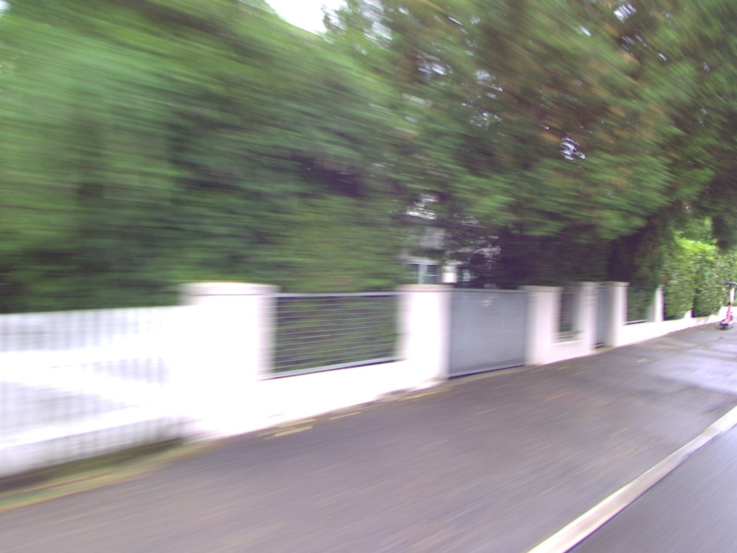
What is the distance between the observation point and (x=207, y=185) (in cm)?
490

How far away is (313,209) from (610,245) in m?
8.27

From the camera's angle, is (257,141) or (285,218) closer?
(257,141)

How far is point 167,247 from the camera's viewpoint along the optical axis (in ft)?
14.4

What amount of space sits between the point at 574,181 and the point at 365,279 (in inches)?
106

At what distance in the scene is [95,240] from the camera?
455cm

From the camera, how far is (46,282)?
6841mm

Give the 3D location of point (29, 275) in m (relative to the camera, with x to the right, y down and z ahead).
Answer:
(-4.63, -0.01, 7.00)

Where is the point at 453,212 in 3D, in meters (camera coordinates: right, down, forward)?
(1.00, -0.73, 6.23)

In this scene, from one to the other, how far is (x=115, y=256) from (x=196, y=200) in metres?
1.17

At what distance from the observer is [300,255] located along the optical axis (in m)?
4.94

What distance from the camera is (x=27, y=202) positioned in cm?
503

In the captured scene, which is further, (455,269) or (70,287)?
(455,269)

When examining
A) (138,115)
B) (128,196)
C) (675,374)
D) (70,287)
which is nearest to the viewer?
(138,115)

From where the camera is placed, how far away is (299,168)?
16.1ft

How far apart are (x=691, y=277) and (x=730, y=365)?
531 centimetres

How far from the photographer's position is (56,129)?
3327 mm

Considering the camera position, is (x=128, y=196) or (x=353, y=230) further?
(x=353, y=230)

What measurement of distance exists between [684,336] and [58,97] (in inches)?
503

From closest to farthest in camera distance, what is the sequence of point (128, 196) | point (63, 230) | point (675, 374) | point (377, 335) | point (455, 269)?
point (128, 196), point (63, 230), point (377, 335), point (675, 374), point (455, 269)

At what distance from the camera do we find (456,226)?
22.3 ft

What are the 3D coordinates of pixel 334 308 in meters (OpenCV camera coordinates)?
(-0.35, 0.31, 5.36)

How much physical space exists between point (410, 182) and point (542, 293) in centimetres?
336
